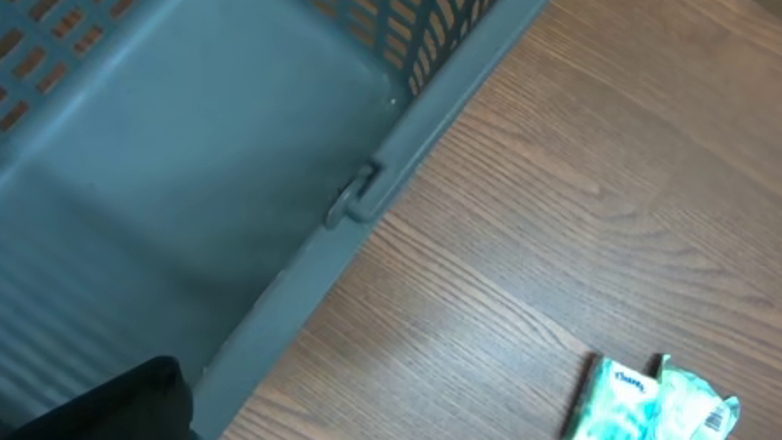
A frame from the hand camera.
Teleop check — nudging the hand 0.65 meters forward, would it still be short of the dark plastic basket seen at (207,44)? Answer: no
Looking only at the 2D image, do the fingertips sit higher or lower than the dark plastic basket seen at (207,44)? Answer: In the 2D image, the fingertips appear lower than the dark plastic basket seen at (207,44).
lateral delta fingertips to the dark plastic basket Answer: About 0.205 meters to the left, I think.
